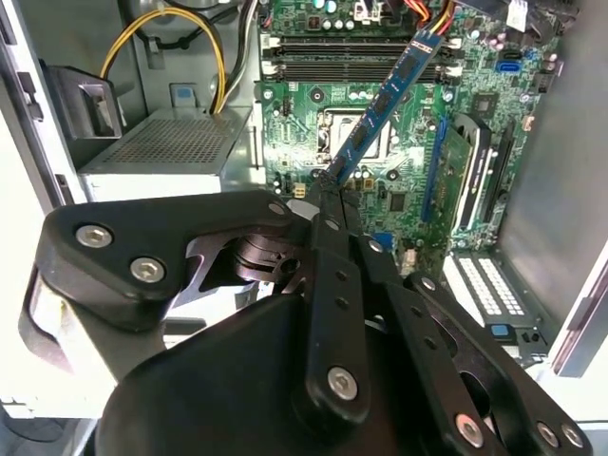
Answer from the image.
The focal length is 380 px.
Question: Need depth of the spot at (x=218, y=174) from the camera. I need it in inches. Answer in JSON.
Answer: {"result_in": 8.6}

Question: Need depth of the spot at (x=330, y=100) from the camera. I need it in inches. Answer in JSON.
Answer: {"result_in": 12.9}

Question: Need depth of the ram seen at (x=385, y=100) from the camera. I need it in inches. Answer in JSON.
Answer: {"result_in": 6.7}

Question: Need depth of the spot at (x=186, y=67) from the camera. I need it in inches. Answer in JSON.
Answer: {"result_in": 12.9}

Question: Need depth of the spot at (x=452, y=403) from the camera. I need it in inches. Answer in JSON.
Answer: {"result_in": 2.7}

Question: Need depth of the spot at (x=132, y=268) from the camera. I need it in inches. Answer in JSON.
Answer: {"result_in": 2.8}

